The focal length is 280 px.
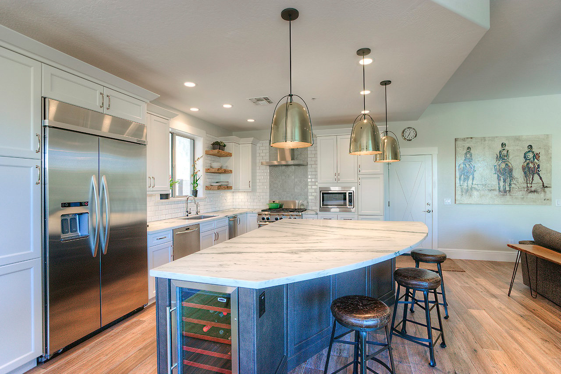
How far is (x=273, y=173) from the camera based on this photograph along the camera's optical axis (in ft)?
20.4

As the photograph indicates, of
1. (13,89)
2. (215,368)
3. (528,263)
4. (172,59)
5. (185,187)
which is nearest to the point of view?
(215,368)

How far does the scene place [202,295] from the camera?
1.60m

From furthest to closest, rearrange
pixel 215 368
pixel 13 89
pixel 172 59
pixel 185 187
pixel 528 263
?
pixel 185 187 > pixel 528 263 > pixel 172 59 > pixel 13 89 > pixel 215 368

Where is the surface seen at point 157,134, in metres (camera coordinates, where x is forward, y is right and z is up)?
(3.73, -1.66, 0.72)

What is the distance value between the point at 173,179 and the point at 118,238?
6.51 ft

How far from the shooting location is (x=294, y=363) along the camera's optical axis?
2.10 meters

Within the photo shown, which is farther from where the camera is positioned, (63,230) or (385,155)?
(385,155)

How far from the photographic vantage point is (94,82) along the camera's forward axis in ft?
8.58

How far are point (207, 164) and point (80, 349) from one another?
3.54m

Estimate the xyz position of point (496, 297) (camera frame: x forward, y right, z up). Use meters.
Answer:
(3.51, 2.74, -1.41)

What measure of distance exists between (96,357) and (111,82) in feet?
8.23

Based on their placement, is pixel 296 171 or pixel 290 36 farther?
pixel 296 171

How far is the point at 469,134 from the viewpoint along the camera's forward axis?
17.7 ft

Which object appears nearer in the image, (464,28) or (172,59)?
(464,28)

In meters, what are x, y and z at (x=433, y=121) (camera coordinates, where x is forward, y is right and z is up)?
(5.54, 3.05, 1.31)

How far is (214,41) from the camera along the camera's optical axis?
241 cm

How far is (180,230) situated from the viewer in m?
3.70

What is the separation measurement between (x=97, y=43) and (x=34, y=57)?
0.48m

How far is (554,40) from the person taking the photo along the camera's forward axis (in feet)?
9.87

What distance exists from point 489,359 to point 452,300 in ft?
4.07

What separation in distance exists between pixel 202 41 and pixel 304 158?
12.6 ft

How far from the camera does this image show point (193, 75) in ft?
10.3
